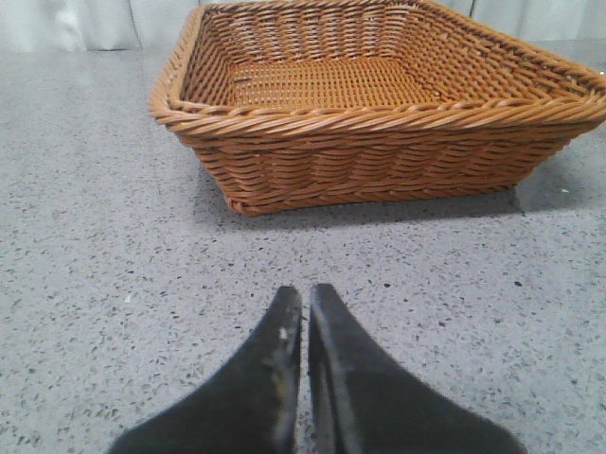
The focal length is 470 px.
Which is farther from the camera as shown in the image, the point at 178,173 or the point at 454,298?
the point at 178,173

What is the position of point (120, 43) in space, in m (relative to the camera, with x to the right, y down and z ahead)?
(-0.229, -0.206, 0.590)

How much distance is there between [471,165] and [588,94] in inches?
3.06

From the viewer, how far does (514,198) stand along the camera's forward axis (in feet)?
0.91

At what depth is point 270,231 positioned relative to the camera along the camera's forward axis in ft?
0.81

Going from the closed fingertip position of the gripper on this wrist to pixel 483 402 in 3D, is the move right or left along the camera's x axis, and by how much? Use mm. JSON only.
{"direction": "right", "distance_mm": 62}

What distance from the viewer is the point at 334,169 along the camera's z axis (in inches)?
9.22

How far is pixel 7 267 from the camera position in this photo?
22.2cm

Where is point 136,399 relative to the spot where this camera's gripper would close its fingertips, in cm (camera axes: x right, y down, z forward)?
(-5.7, 3.3, 4.5)

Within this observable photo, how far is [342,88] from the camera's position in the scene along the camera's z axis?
427 mm

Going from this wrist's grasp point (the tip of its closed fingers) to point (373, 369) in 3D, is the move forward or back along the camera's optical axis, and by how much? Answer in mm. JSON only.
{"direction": "back", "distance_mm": 43}

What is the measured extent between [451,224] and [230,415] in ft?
0.71

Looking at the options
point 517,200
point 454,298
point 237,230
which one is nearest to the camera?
point 454,298

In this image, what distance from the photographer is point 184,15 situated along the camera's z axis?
58.2 cm

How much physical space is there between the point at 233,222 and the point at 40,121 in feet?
0.74

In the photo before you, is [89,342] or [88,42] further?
[88,42]

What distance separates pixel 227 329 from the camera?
18.8cm

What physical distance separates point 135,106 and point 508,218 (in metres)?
0.32

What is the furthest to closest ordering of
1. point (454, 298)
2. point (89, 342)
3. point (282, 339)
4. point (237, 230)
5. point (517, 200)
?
point (517, 200) > point (237, 230) > point (454, 298) > point (89, 342) > point (282, 339)

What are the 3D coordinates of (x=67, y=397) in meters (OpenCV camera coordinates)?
(-0.081, 0.065, 0.162)

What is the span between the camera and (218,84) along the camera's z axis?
1.193 feet

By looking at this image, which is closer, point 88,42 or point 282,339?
point 282,339

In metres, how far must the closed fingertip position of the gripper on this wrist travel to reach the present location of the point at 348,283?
0.10

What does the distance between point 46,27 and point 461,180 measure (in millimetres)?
549

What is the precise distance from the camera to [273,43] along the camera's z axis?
48.6cm

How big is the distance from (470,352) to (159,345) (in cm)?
11.9

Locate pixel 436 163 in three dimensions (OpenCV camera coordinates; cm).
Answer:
(6.8, -2.3, 24.1)
